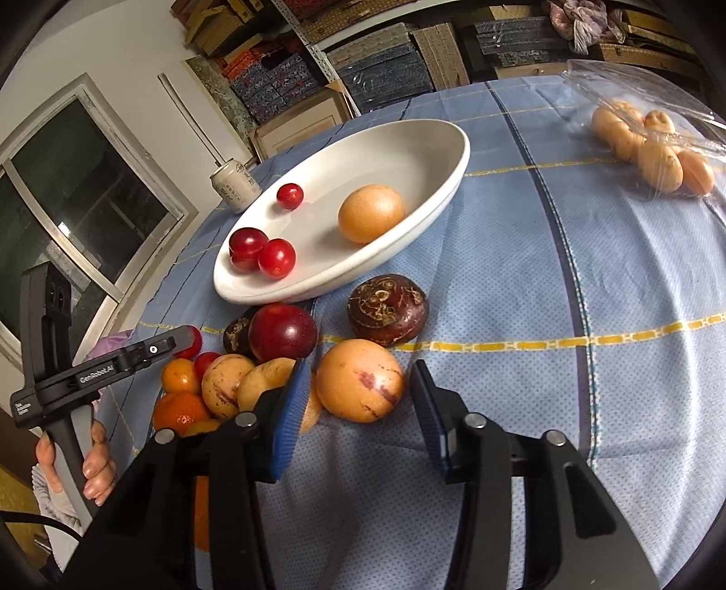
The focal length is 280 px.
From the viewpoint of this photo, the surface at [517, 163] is 19 cm away.
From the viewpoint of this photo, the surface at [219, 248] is 39 cm away.
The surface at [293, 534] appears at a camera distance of 10 cm.
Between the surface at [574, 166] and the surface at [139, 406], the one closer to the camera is the surface at [574, 166].
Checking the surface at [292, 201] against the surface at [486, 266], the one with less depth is the surface at [486, 266].
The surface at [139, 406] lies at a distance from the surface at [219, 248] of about 26 cm.
